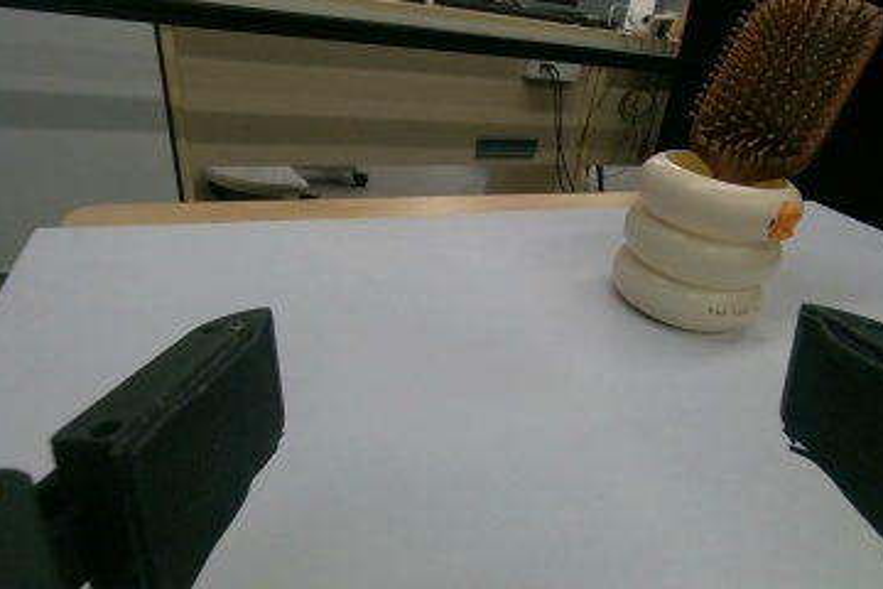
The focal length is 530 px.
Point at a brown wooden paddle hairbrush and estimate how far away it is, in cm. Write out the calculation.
Pixel: (803, 42)
Opposite edges: (723, 53), (838, 114)
Size in the image = √((838 - 723)² + (114 - 53)²) = 130 px
Actual size ≈ 8.0 cm
Depth = focal length · actual size / size in the image = 530 · 8.0 / 130 = 32.6 cm
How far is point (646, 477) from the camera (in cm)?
23.3
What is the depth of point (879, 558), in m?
0.21
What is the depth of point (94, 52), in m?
1.07
